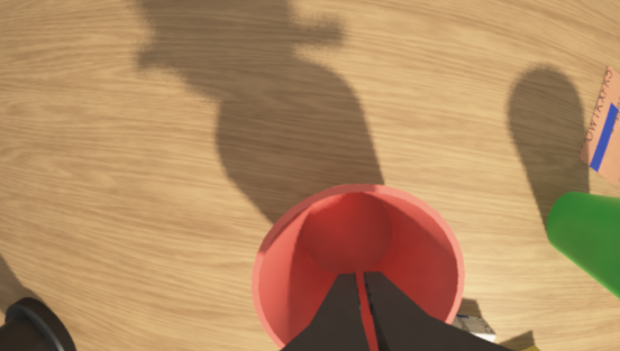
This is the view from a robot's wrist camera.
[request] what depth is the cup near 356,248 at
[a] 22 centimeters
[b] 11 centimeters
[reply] a
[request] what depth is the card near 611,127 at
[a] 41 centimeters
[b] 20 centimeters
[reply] b
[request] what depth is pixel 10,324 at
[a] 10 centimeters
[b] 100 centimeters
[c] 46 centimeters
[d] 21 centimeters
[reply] d
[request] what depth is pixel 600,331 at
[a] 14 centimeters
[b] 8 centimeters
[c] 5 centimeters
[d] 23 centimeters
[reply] d
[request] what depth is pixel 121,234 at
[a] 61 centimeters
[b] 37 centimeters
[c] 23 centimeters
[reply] c
